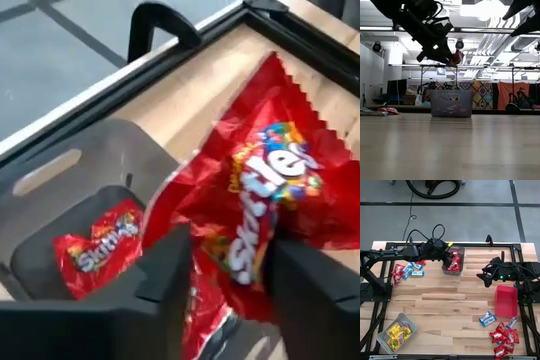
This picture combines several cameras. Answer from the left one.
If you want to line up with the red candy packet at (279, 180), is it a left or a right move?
right
